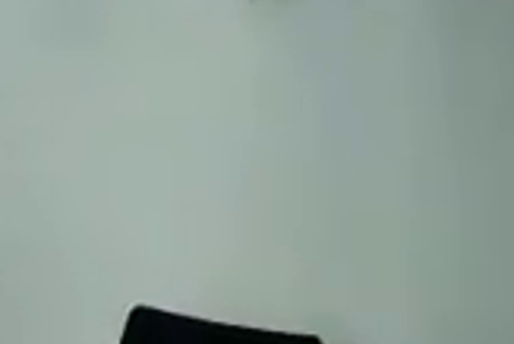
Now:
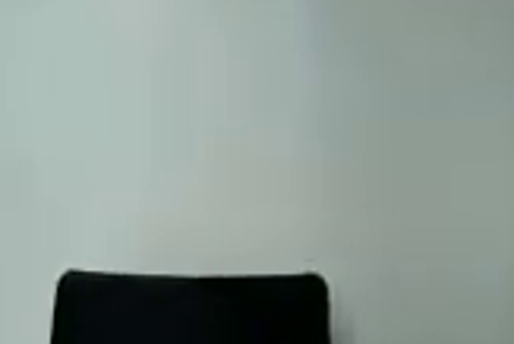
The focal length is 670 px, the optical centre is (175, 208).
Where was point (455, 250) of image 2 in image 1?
[449, 286]
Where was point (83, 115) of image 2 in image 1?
[156, 179]
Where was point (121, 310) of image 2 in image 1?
[180, 325]
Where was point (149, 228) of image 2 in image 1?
[207, 269]
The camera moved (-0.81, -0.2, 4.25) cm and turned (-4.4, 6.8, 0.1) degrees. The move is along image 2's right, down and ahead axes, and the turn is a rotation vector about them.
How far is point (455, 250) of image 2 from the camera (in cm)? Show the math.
Same point in image 1: (449, 286)
Lens distortion: too large to triangulate
Estimated depth ≈ 14.1 cm
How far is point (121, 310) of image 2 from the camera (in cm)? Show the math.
Same point in image 1: (180, 325)
Lens distortion: small
With the camera's turn undone = (180, 325) rotated by (4.4, -6.8, -0.1) degrees = (101, 273)
Shift in y = 273 - 310 = -37 px
Pixels from centre = 273 - 208 = 65 px
Depth = (focal length × move down - pixels from centre × move ahead) / shift = (670 × (-0.2) - 65 × 4.25) / (-37) = (-134 - 276.25) / (-37) = -410.25 / (-37) = 11.1 cm
